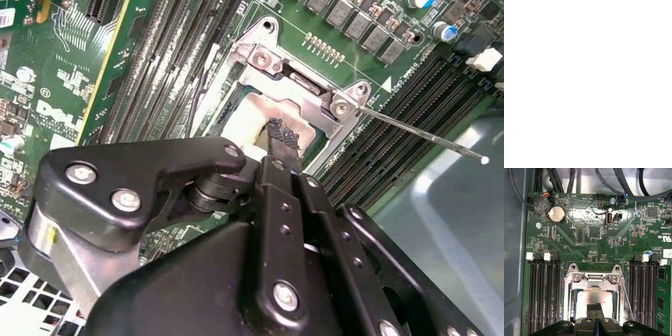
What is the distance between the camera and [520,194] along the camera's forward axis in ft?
0.544

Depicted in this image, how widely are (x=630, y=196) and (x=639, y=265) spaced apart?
3.25 inches

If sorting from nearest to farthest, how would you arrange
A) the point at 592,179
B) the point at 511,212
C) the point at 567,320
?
the point at 511,212, the point at 567,320, the point at 592,179

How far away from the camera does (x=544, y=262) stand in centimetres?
17.0

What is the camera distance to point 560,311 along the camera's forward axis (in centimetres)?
17.2

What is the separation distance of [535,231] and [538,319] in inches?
4.37

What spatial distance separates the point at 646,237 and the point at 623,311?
9.9 centimetres

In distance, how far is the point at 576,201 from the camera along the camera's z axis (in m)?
0.181

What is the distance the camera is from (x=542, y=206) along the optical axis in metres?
0.180

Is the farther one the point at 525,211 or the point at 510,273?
the point at 525,211

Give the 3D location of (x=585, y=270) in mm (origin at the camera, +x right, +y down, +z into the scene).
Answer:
(-3, 24, 176)

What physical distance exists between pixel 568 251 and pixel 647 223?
0.359ft

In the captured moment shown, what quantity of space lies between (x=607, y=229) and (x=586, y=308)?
101mm

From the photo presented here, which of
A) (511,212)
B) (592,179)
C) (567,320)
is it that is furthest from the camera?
(592,179)

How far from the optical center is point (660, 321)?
0.159 m

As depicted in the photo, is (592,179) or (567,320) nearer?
(567,320)

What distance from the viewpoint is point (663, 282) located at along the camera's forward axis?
0.520ft

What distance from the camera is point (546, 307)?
0.562 feet

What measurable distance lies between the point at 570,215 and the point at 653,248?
0.116 m

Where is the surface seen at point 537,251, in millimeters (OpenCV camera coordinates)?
(-65, 0, 177)

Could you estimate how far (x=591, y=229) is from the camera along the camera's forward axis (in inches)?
7.07

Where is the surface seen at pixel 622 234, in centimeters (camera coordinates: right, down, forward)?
(4.4, -2.2, 18.0)

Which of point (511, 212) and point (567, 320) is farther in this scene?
point (567, 320)
